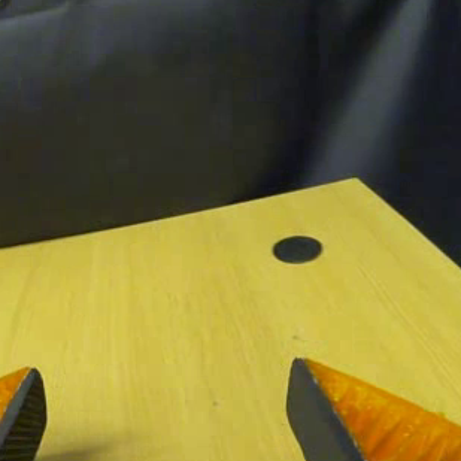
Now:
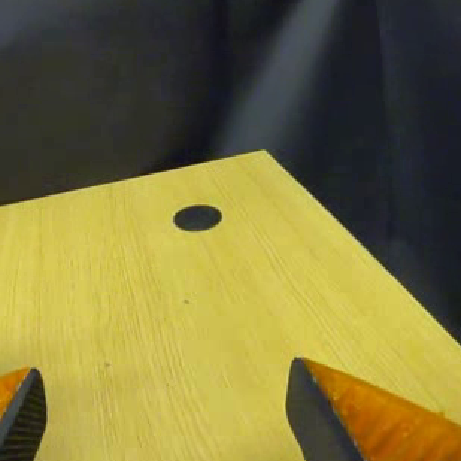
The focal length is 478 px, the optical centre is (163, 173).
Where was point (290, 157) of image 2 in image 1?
[384, 185]
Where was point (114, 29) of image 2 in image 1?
[208, 50]
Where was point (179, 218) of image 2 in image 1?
[278, 249]
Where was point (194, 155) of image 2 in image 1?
[288, 183]
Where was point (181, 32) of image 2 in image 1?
[275, 54]
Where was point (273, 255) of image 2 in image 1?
[381, 289]
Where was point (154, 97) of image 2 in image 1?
[248, 122]
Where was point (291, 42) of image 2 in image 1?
[382, 65]
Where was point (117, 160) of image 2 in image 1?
[208, 186]
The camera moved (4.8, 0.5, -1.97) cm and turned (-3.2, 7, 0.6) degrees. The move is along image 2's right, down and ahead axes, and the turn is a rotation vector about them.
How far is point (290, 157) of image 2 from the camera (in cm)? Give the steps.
Same point in image 1: (384, 185)
Lens distortion: too large to triangulate
Depth: about 75.5 cm
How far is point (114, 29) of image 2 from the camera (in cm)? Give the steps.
Same point in image 1: (208, 50)
Lens distortion: too large to triangulate
Depth: about 60.2 cm
